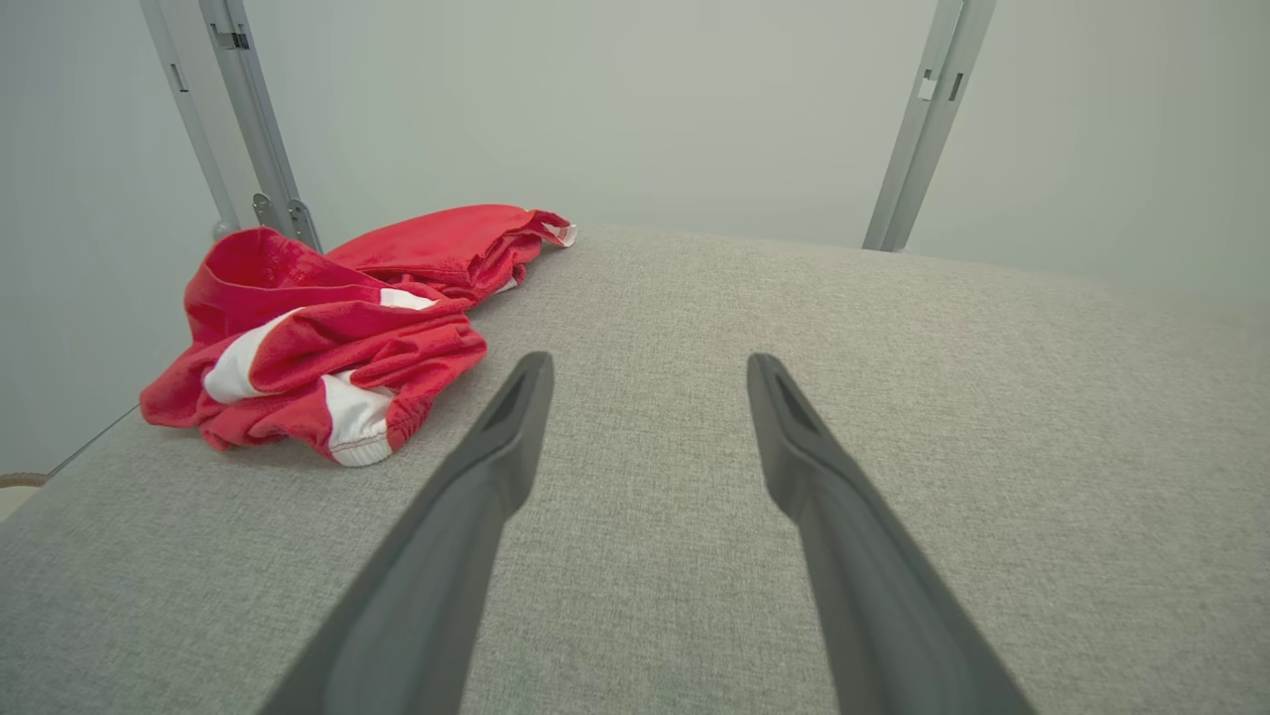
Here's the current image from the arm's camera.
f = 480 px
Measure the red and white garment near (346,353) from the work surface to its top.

Its top is 6.7 cm up.

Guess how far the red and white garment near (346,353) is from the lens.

Roughly 22.1 cm.

